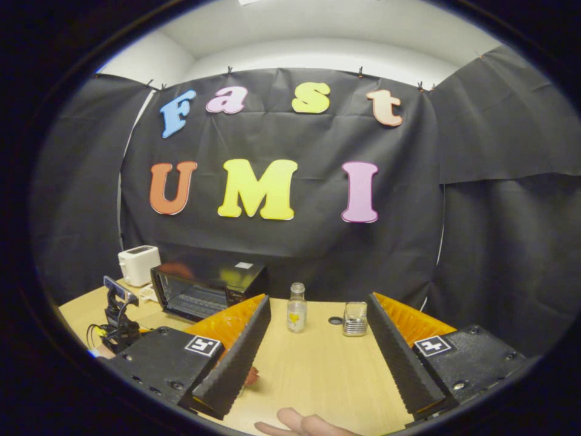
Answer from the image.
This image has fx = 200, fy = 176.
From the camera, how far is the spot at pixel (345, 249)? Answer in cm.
Depth: 83.9 centimeters.
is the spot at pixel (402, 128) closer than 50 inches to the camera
Yes
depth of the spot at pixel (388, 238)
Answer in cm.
81.8 centimeters.
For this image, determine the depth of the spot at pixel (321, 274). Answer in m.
Approximately 0.848 meters.
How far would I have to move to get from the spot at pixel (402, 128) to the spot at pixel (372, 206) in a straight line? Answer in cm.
Around 53.0 centimeters.
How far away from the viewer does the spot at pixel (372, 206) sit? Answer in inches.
Roughly 32.6 inches from the viewpoint.
